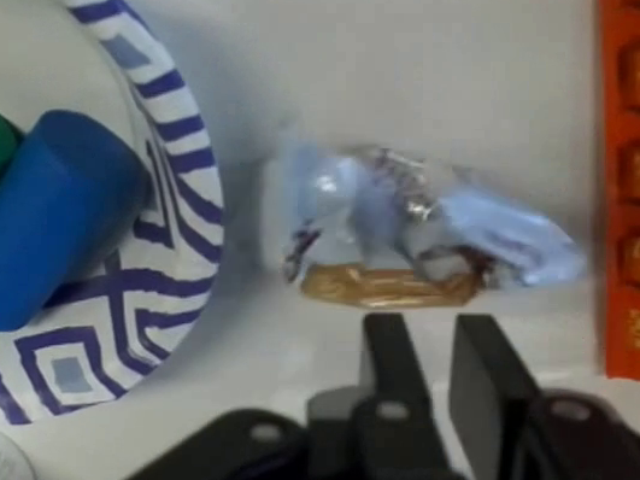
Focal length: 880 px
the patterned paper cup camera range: Not in this picture.
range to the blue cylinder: 22 cm.
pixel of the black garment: Not visible.
